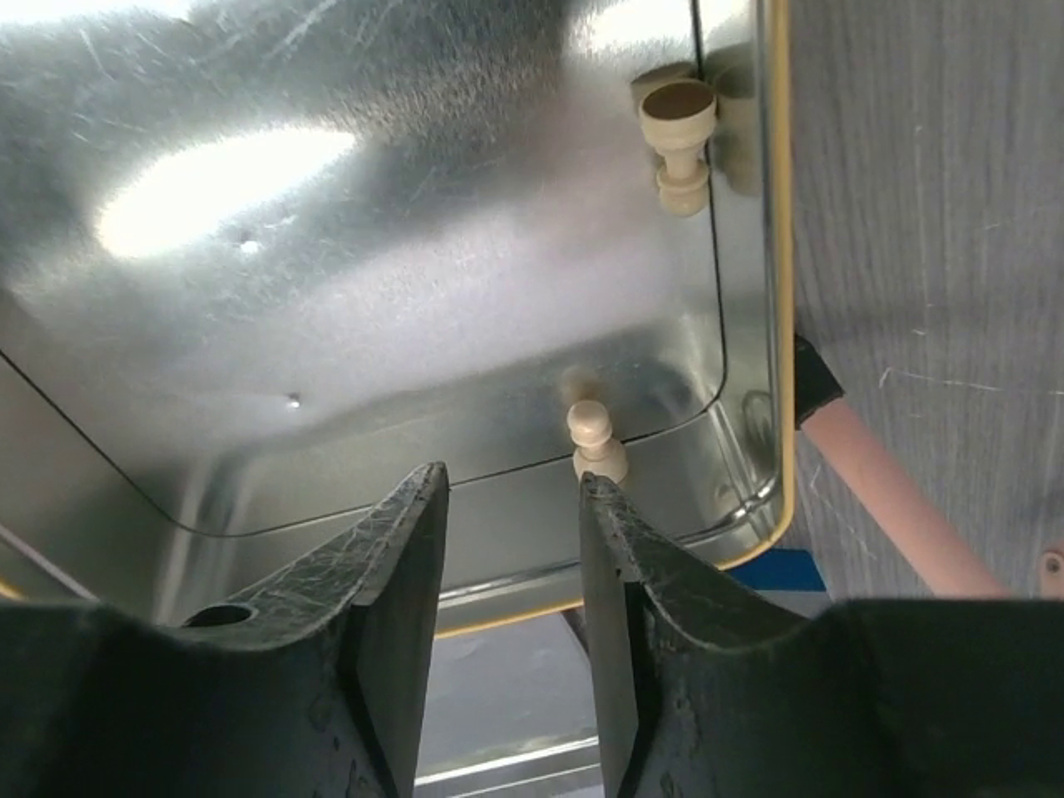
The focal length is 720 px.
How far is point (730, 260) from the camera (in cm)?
19.2
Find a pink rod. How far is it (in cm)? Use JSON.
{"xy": [916, 527], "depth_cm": 18.0}
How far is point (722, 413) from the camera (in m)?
0.223
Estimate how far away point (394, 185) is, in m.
0.165
